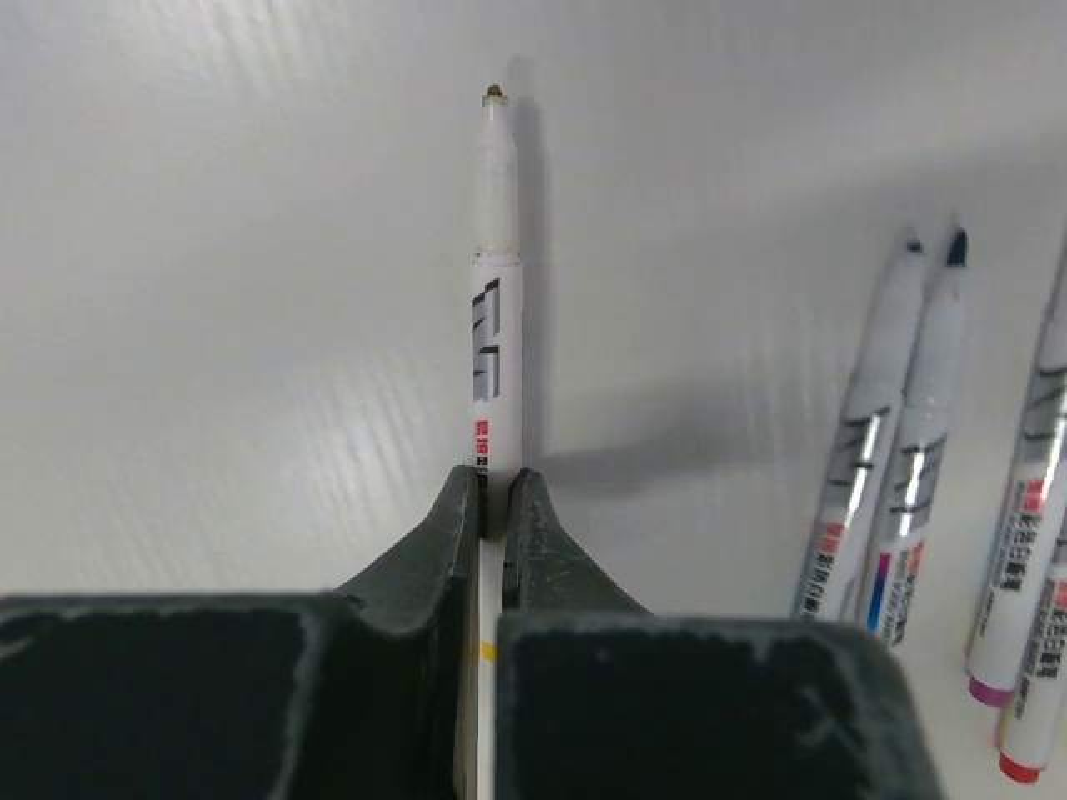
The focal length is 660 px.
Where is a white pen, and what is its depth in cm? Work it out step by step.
Position in the image: (831, 574)
Edges: (840, 421), (892, 433)
Size in pixels = √((892 − 840)² + (433 − 421)²) = 53 px
True size ≈ 1.1 cm
Distance = focal length × true size ÷ size in pixels = 660 × 1.1 ÷ 53 = 13.7 cm
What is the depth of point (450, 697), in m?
0.06
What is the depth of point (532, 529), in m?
0.10
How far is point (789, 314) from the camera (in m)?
0.13
